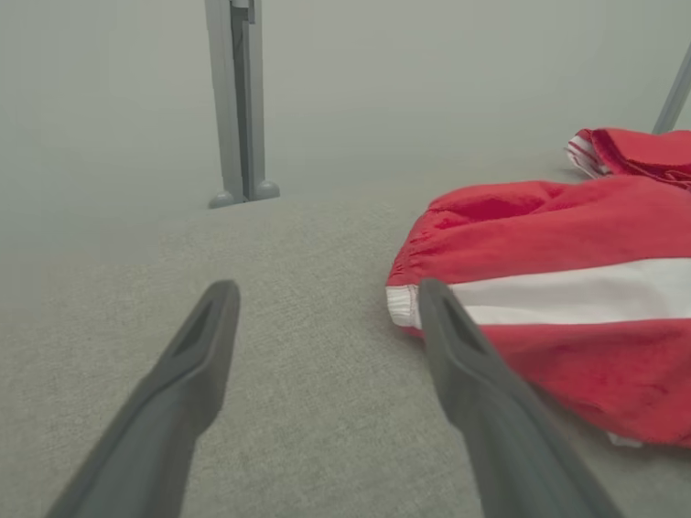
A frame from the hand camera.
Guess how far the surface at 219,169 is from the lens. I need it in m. ~0.658 m
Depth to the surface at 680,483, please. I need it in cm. ~18.3 cm
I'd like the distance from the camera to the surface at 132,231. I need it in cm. ~33.4 cm
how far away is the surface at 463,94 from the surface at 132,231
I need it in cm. ~63.9 cm
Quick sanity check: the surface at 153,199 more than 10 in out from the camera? yes
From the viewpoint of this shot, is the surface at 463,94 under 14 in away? no
